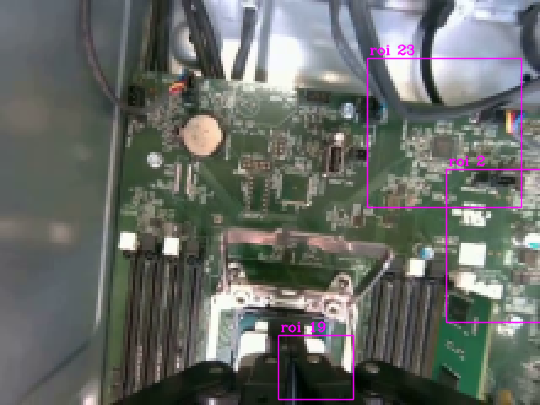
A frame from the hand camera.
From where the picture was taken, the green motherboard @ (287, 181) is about 6.7 inches away.
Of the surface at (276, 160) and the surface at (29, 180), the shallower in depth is the surface at (29, 180).
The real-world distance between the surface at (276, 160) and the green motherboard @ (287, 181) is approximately 0.5 inches.
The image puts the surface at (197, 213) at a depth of 6.7 inches.
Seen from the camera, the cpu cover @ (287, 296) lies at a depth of 6.6 inches.
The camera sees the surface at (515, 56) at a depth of 7.2 inches.
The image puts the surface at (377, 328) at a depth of 6.8 inches.
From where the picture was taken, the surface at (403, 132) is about 6.7 inches away.
